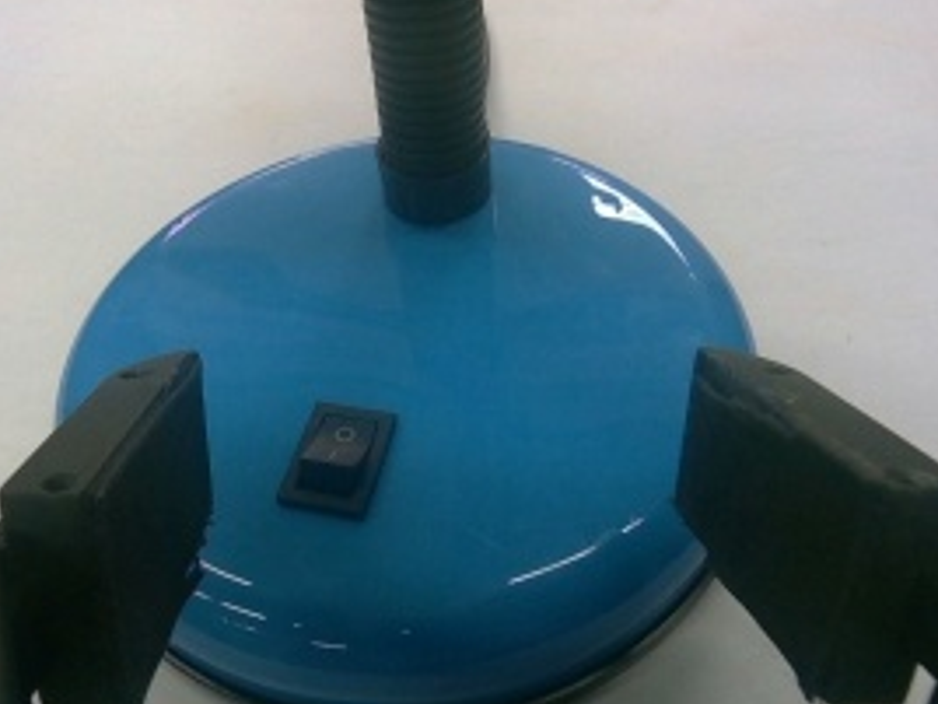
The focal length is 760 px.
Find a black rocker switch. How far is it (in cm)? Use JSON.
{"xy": [327, 485], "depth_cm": 12.5}
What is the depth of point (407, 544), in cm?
12.1
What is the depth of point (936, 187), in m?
0.198
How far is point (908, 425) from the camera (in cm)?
15.3
